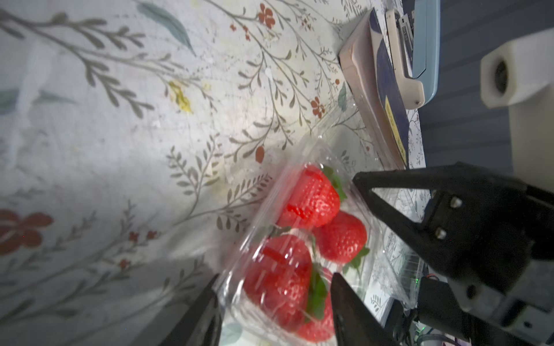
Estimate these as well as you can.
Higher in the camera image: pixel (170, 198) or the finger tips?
pixel (170, 198)
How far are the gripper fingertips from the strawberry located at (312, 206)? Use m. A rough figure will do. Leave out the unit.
0.04
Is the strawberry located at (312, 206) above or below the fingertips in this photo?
above
